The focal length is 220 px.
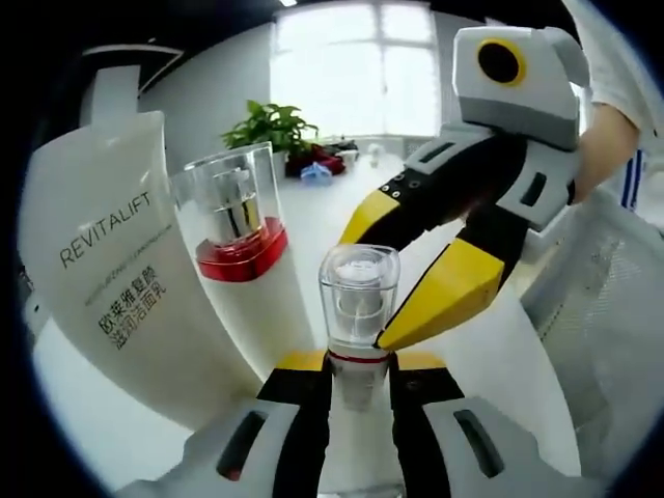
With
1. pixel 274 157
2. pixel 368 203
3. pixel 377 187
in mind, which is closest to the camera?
pixel 368 203

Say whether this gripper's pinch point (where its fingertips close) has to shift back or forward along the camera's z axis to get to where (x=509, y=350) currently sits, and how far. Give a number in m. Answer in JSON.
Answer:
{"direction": "forward", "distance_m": 0.032}

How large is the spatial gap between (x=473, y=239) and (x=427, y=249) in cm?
26.3

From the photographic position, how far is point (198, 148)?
73.11 inches

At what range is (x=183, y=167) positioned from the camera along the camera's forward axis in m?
1.94

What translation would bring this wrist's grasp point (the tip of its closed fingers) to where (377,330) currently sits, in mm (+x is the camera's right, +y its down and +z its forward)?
(12, -21, -42)

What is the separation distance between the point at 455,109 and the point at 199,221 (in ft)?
7.73

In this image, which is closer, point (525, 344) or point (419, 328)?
point (419, 328)

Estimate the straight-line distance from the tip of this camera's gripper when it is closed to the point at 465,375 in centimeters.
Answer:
10.9

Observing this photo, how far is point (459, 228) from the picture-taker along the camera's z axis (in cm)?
37.8

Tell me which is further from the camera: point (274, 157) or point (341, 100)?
point (341, 100)

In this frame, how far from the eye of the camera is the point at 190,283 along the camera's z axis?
56 mm

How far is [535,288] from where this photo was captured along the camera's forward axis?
188 millimetres

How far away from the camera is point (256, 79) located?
153.9 cm

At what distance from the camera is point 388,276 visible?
76mm

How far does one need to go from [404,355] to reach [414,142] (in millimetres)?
1506

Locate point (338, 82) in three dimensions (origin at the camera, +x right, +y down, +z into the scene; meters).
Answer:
(-0.141, -1.651, 1.610)

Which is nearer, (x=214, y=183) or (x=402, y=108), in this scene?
(x=214, y=183)

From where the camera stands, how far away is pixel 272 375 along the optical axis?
0.250 feet

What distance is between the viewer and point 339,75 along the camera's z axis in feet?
5.14

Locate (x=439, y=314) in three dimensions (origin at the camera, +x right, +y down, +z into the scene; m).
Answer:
(0.026, 0.018, 0.062)

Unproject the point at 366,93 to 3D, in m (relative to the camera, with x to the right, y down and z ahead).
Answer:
(0.125, -1.532, 1.665)

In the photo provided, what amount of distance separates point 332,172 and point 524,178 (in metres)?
0.83

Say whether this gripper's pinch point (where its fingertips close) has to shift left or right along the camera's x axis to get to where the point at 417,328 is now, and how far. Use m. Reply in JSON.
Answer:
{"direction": "right", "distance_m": 0.023}

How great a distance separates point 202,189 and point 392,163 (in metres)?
1.19

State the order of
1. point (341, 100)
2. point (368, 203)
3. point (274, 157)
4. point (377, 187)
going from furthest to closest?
1. point (341, 100)
2. point (274, 157)
3. point (377, 187)
4. point (368, 203)

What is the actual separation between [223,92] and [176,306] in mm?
2706
